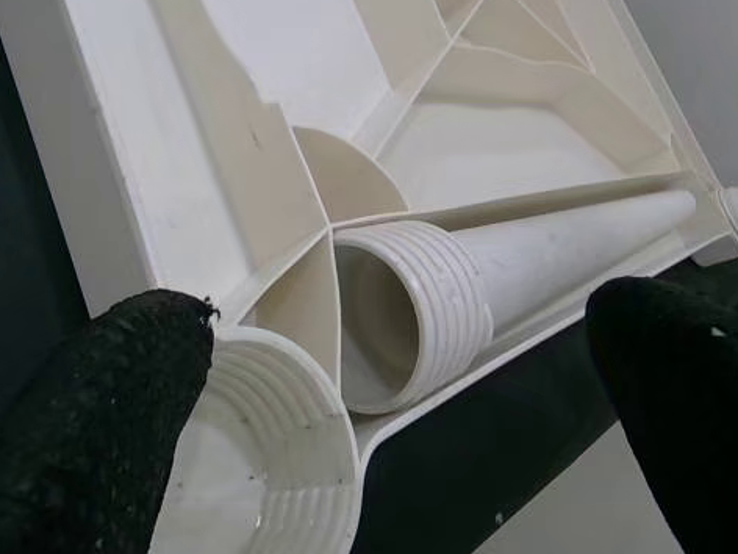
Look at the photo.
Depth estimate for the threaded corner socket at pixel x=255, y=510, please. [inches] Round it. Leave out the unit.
6

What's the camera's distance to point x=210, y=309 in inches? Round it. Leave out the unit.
4

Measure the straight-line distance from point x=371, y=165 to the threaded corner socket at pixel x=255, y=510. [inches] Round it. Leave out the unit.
4

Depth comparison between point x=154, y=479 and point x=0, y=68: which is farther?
point x=0, y=68

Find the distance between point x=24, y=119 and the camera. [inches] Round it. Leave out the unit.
6

